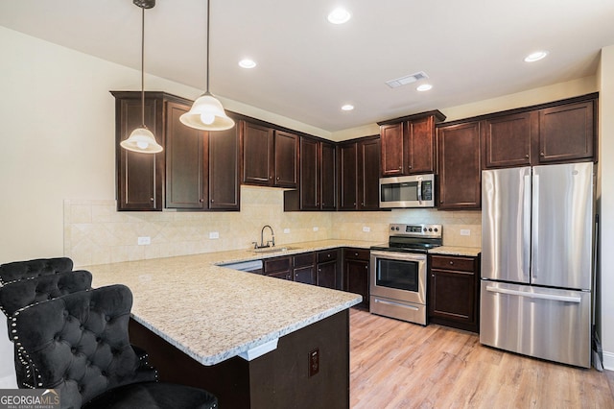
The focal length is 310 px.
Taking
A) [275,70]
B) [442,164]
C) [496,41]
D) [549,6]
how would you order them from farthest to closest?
[442,164], [275,70], [496,41], [549,6]

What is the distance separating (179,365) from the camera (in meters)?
1.63

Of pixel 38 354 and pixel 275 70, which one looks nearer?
pixel 38 354

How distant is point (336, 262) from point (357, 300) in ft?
9.47

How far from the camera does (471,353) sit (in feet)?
10.1

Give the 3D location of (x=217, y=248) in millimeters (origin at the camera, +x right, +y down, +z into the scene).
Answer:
(-1091, 531, 3717)

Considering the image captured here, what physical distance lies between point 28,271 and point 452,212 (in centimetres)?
441

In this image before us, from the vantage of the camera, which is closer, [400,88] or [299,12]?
[299,12]

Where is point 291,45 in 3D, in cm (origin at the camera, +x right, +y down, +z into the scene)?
(-14, -135, 261)

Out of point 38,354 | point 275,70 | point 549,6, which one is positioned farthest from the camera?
point 275,70

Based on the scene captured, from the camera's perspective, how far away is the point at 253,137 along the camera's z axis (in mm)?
3723

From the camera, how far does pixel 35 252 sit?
2.49 metres

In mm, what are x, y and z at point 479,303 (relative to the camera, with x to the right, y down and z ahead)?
(1948, 1123, 3457)

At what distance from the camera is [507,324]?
10.1 feet

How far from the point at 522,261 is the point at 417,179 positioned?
155cm

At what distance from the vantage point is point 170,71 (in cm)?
311

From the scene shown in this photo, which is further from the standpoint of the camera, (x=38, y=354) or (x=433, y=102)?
(x=433, y=102)

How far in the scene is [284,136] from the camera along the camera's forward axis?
163 inches

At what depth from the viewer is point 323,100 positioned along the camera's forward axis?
3928mm

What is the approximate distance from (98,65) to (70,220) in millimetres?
1442

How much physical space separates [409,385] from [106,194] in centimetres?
318

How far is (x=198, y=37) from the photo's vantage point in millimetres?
2500

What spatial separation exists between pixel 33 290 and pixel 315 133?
4371 millimetres
